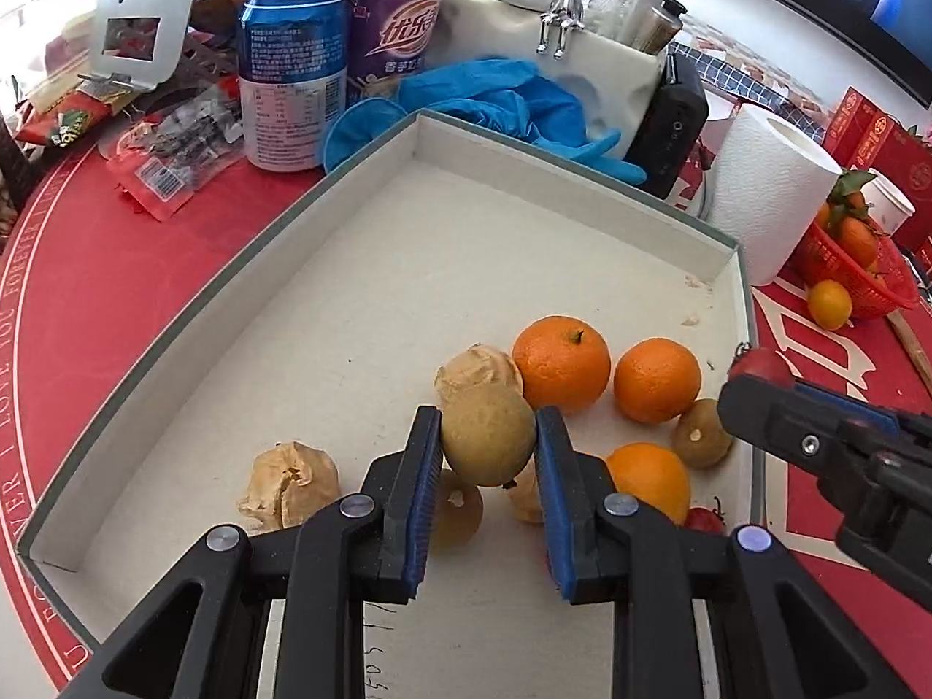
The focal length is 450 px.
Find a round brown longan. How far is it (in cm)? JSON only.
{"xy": [488, 439], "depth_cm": 10.3}
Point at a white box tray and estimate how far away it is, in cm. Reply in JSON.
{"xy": [381, 277], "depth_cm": 19.9}
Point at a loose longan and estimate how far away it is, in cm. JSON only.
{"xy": [702, 441], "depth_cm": 15.4}
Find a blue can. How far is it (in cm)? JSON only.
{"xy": [291, 73], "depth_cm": 19.2}
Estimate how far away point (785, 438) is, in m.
0.093
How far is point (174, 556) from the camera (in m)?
0.102
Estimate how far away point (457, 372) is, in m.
0.149
